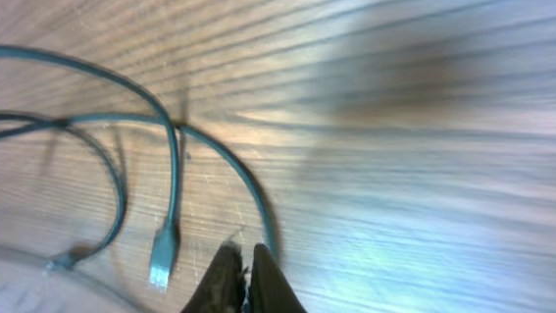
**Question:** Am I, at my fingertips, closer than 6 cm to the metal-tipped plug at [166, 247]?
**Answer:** no

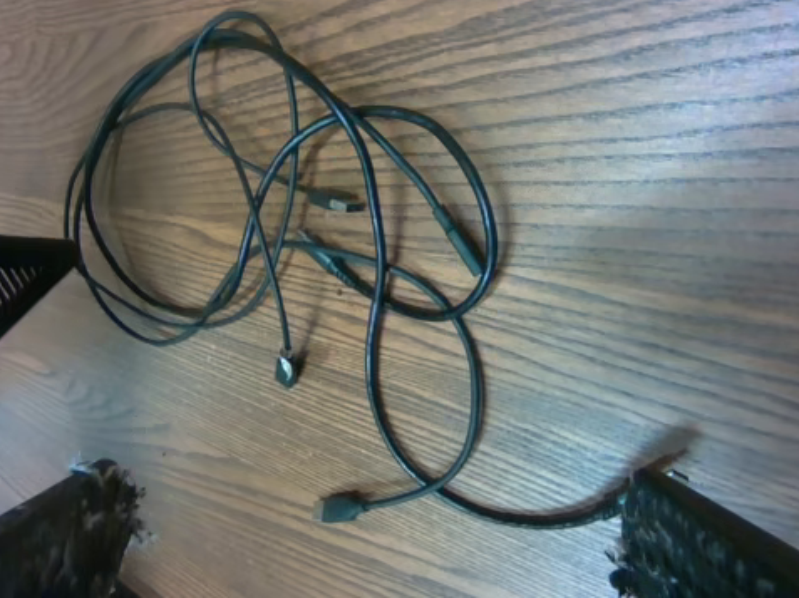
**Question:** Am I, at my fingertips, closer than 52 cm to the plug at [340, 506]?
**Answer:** yes

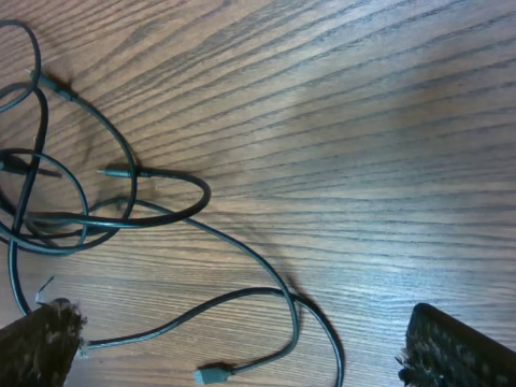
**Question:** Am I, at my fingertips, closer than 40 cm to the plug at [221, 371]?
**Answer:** yes

